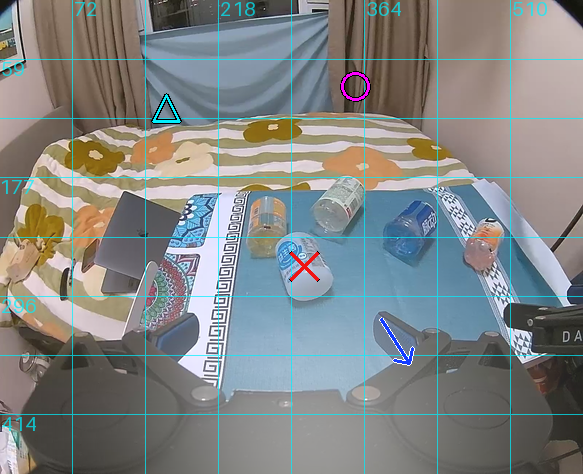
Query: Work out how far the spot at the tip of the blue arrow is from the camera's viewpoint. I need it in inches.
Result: Roughly 2.8 inches.
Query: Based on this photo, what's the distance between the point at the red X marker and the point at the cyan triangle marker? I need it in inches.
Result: approx 63.8 inches
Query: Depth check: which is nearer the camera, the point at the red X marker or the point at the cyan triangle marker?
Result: The point at the red X marker, by the look of it.
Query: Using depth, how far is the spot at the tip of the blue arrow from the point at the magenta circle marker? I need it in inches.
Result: About 65.6 inches, straight-line.
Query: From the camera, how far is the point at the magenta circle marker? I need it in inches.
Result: Depth: 53.0 inches.
